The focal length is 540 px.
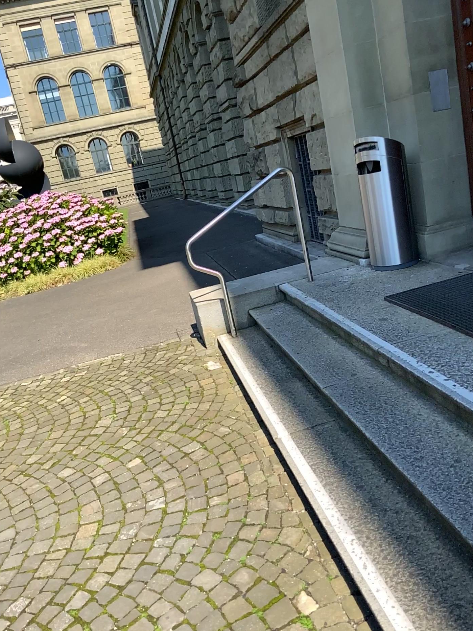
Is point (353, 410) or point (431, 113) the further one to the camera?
point (431, 113)

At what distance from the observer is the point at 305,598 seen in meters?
1.90

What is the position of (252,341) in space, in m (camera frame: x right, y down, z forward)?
(0.12, 0.21, 4.24)

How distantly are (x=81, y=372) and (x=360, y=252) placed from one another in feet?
8.89

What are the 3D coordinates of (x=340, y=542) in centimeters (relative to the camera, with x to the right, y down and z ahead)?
(39, 84, 201)

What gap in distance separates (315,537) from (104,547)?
942 mm

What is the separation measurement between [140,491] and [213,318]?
7.06 ft

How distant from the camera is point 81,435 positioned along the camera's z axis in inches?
139

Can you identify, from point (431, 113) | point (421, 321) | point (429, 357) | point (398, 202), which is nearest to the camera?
point (429, 357)

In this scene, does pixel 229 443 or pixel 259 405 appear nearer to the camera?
pixel 229 443

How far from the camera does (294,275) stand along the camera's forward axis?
4.93 meters

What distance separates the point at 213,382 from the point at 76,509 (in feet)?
4.74

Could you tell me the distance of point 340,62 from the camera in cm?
449

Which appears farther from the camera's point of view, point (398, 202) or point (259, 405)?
point (398, 202)

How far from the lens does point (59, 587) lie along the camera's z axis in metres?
2.22

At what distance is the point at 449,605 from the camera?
1621 mm

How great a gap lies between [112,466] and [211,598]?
4.14 feet

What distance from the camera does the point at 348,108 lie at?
4.58m

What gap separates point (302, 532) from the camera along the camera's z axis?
7.22ft

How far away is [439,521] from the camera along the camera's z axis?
197 cm

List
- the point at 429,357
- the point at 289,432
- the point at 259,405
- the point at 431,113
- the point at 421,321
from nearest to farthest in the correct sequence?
the point at 429,357
the point at 289,432
the point at 421,321
the point at 259,405
the point at 431,113

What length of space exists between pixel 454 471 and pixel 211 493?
1171 mm

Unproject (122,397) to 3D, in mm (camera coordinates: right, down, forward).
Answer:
(-852, 613, 4044)
